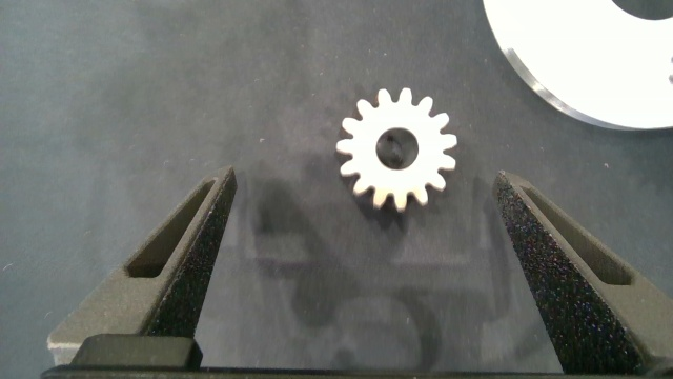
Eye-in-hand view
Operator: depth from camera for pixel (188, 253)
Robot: Pixel (188, 253) is at a depth of 3.3 in.
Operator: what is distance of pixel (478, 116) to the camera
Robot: As far as I can tell, pixel (478, 116) is 5.8 in from the camera.
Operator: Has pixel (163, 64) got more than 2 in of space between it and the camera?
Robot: Yes.
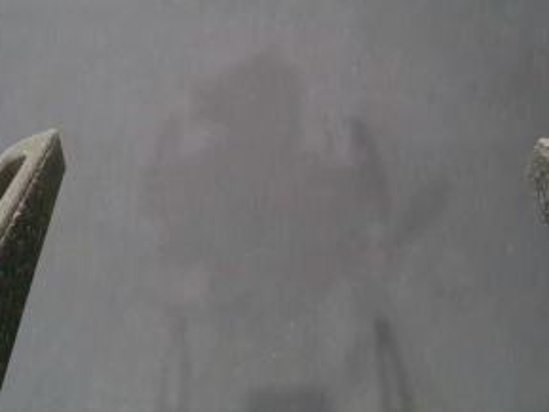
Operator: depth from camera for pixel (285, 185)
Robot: Pixel (285, 185) is at a depth of 13.6 in.
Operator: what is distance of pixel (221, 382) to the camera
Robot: As far as I can tell, pixel (221, 382) is 12.6 in from the camera.
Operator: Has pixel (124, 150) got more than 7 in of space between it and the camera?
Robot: Yes.
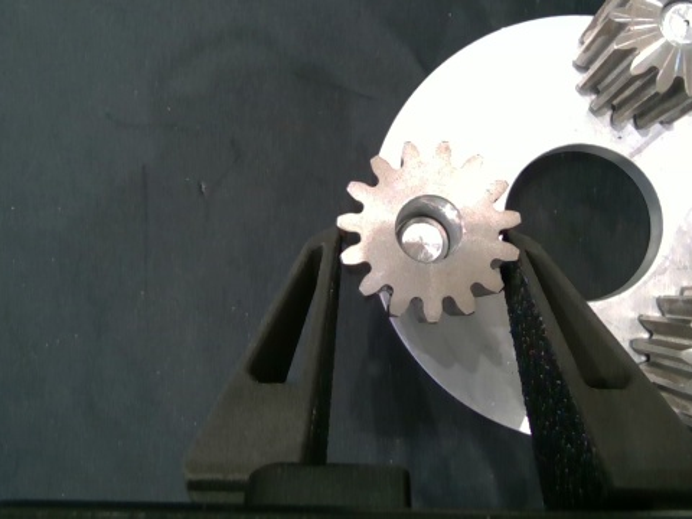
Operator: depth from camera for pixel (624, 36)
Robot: Pixel (624, 36) is at a depth of 4.8 in.
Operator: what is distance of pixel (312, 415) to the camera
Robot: As far as I can tell, pixel (312, 415) is 2.8 in from the camera.
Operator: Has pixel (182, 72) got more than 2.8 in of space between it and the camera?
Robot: Yes.
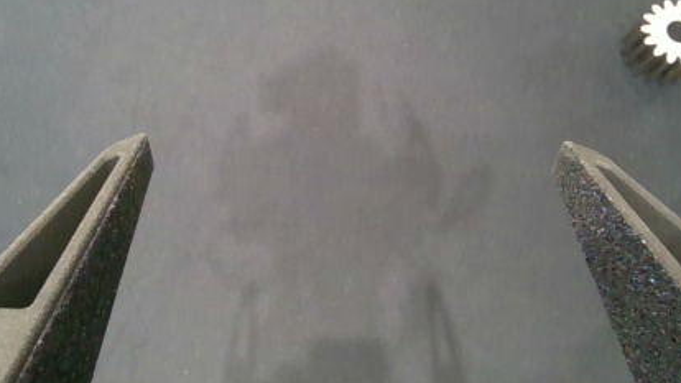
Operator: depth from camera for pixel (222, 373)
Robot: Pixel (222, 373) is at a depth of 11.7 in.
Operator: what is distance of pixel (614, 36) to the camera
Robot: As far as I can tell, pixel (614, 36) is 13.6 in from the camera.
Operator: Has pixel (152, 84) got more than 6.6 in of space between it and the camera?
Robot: Yes.
